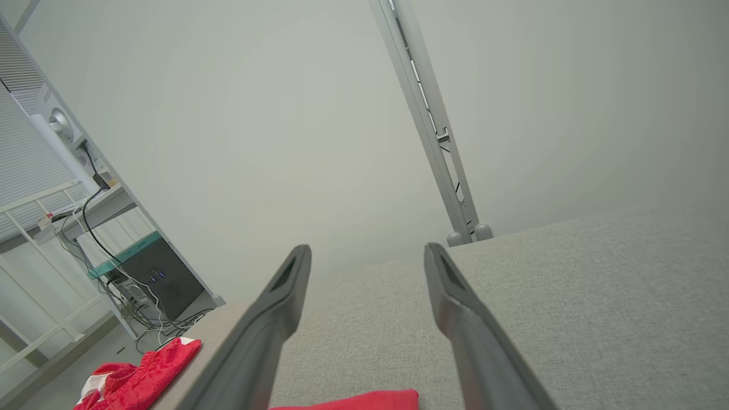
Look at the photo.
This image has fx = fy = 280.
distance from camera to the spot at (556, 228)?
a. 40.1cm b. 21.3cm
a
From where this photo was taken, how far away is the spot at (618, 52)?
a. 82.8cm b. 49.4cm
b
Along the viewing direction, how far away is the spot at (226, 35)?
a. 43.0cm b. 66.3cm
b
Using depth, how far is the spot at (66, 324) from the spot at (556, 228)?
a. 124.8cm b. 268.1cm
b
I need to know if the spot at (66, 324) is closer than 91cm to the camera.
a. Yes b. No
b
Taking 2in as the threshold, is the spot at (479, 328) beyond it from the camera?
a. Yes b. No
a
